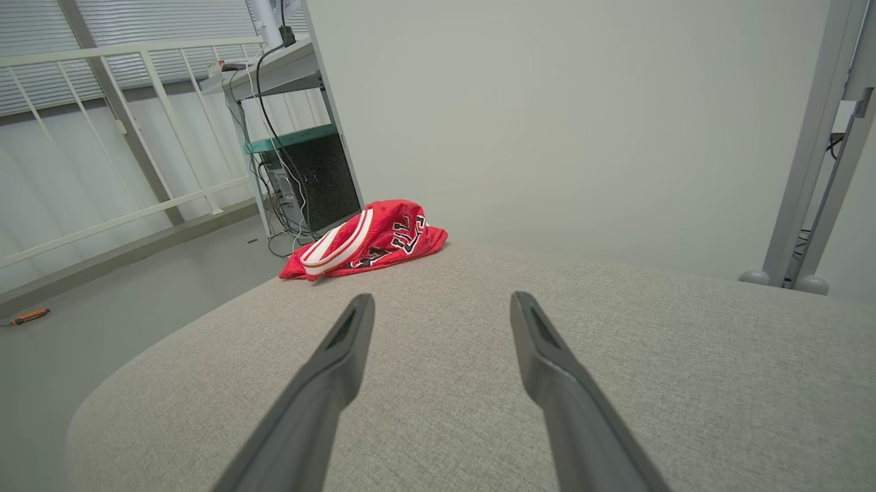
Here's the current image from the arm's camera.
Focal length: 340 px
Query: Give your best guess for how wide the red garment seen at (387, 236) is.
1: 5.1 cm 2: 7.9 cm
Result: 2
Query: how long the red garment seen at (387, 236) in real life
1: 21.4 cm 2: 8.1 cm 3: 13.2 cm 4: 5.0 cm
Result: 1
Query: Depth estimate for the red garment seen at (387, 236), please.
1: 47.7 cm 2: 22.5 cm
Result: 1
